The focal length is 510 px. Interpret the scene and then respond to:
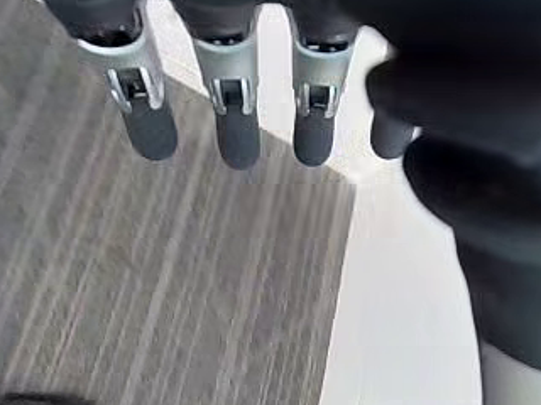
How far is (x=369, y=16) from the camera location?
0.193 feet

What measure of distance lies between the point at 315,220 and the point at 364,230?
103 mm

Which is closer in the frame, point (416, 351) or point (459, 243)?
point (459, 243)

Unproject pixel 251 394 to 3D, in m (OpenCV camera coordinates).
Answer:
(-0.023, 0.246, 0.659)

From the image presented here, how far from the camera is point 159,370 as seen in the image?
0.615 m

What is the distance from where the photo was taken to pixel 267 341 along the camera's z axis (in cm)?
69.0

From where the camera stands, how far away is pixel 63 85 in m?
0.639

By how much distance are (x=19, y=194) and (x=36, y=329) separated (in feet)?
0.465

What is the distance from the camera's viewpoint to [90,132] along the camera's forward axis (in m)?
0.641

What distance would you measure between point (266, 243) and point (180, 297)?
0.140 metres

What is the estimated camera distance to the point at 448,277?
0.663 meters

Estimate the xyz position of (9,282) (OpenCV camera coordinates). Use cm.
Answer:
(-25.7, 8.2, 56.9)

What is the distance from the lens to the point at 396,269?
2.493ft

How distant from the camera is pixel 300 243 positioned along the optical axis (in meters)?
0.747

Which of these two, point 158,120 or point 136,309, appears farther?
point 136,309

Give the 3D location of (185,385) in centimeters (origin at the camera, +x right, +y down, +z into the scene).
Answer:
(-9.8, 21.7, 62.4)

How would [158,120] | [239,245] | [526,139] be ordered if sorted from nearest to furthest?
1. [526,139]
2. [158,120]
3. [239,245]

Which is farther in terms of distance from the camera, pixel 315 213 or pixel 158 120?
pixel 315 213

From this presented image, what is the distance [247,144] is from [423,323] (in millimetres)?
552

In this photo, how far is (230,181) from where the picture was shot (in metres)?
0.719

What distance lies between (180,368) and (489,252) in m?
0.614

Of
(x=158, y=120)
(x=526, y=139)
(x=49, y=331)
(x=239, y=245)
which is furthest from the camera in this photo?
(x=239, y=245)

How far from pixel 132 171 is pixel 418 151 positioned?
0.621 meters
